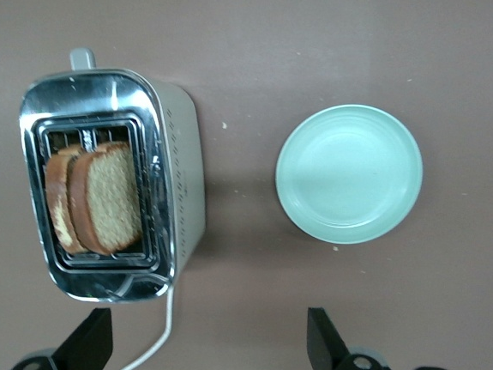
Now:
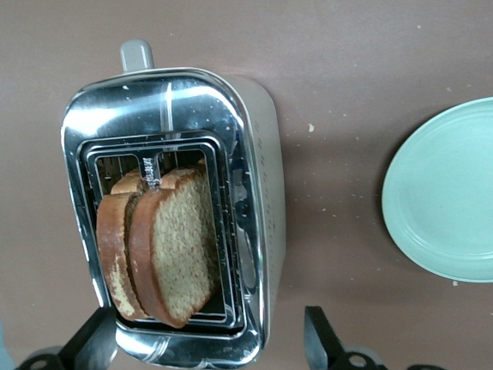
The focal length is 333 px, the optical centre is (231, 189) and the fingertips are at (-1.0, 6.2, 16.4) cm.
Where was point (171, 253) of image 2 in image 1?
[101, 197]
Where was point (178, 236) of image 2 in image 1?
[108, 186]
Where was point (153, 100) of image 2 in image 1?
[92, 89]
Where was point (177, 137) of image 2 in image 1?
[109, 117]
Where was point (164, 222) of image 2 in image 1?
[96, 173]
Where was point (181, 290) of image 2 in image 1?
[108, 227]
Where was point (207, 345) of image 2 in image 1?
[131, 277]
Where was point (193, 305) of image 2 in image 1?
[118, 242]
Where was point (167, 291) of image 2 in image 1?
[97, 223]
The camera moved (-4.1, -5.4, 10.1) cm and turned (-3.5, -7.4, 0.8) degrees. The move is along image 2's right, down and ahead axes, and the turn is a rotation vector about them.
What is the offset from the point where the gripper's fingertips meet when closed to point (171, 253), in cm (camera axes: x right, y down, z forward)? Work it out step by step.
Match in image 1: (101, 197)
Lens distortion: small
With the camera's turn undone = (101, 197) rotated by (3.5, 7.4, -0.8) degrees = (148, 178)
Parallax in y = 178 - 253 = -75 px
Pixels from centre = 178 - 189 = -11 px
Depth = (focal length * move down - pixels from centre * move ahead) / parallax = (333 * (-5.4) - (-11) * 10.1) / (-75) = (-1798.2 - (-111.1)) / (-75) = -1687.1 / (-75) = 22.5 cm
Right of the camera = (x - centre x) * depth / focal length = (171 - 231) * 22.5 / 333 = -4.1 cm
Down from the camera = (y - centre y) * depth / focal length = (253 - 189) * 22.5 / 333 = 4.3 cm
From the fingertips = (right, down, depth) - fingertips = (-4.1, 4.3, 22.5) - (-1.0, 6.2, 16.4) = (-3.1, -1.9, 6.1) cm
Is that point where the fingertips would close? no
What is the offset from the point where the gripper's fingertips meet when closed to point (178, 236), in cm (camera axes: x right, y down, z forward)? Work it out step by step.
Match in image 1: (108, 186)
Lens distortion: small
With the camera's turn undone = (108, 186) rotated by (3.5, 7.4, -0.8) degrees = (155, 167)
Parallax in y = 167 - 236 = -69 px
Pixels from centre = 167 - 189 = -22 px
Depth = (focal length * move down - pixels from centre * move ahead) / parallax = (333 * (-5.4) - (-22) * 10.1) / (-69) = (-1798.2 - (-222.2)) / (-69) = -1576 / (-69) = 22.8 cm
Right of the camera = (x - centre x) * depth / focal length = (178 - 231) * 22.8 / 333 = -3.6 cm
Down from the camera = (y - centre y) * depth / focal length = (236 - 189) * 22.8 / 333 = 3.2 cm
From the fingertips = (right, down, depth) - fingertips = (-3.6, 3.2, 22.8) - (-1.0, 6.2, 16.4) = (-2.6, -3.0, 6.4) cm
Is that point where the fingertips would close? no
